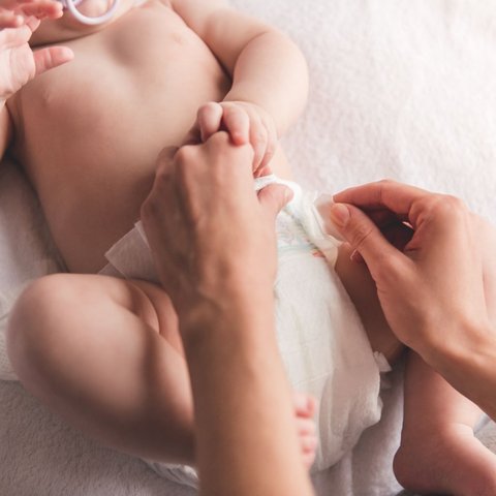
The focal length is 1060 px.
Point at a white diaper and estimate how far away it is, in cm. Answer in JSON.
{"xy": [302, 326], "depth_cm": 71.8}
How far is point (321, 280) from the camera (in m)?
0.74
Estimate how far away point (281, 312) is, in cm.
71.9
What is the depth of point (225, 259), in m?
0.60
